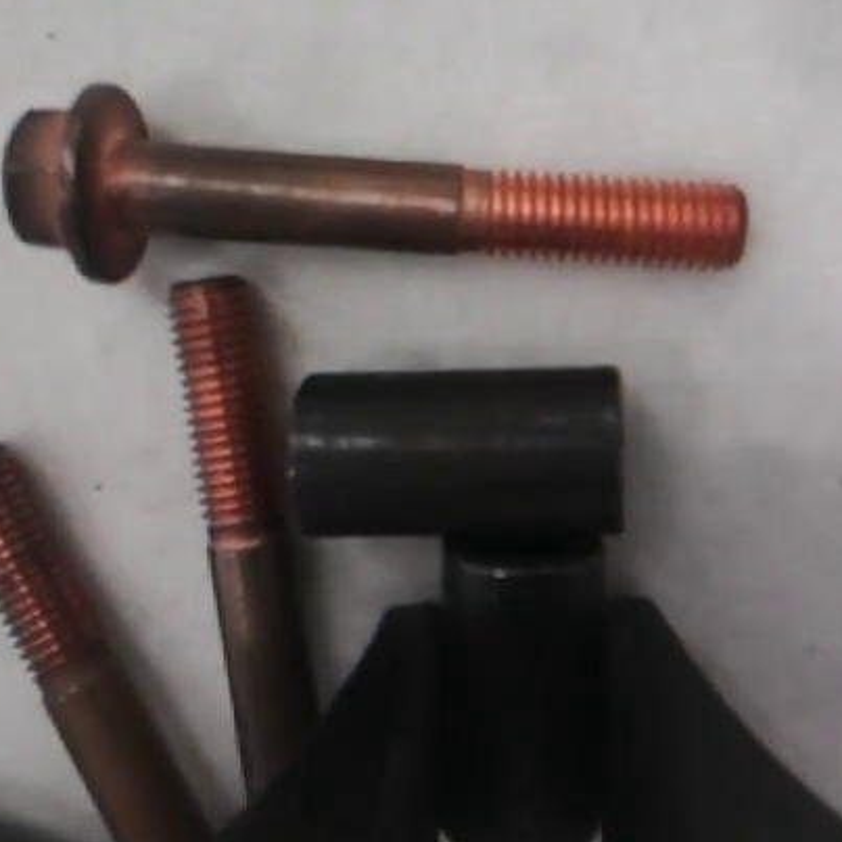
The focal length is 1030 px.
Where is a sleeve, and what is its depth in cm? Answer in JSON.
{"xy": [523, 711], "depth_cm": 10.1}
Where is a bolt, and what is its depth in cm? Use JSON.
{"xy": [379, 201], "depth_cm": 10.5}
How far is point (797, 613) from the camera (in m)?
0.120
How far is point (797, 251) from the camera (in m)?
0.112
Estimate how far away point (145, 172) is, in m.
0.103
